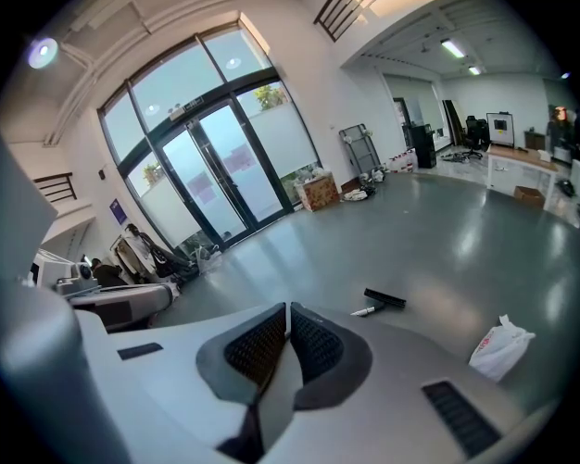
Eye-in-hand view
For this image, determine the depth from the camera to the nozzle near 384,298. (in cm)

70.0 cm.

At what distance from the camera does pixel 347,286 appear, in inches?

37.5 in.

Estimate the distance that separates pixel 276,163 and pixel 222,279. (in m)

2.108 m.

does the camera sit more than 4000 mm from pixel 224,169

No.

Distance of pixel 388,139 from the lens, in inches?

93.7 in.

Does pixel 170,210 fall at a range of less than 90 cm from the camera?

No.

